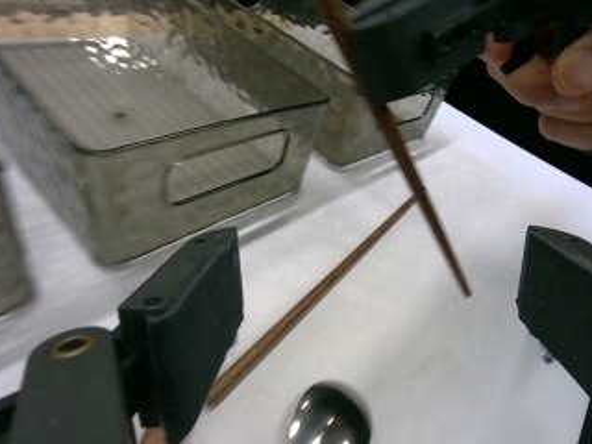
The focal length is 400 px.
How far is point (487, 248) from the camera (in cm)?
32.9
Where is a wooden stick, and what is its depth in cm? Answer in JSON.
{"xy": [230, 378], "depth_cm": 18.6}
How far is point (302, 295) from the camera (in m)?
0.24
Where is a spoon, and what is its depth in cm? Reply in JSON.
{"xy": [328, 419], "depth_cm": 18.8}
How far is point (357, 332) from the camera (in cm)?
23.1
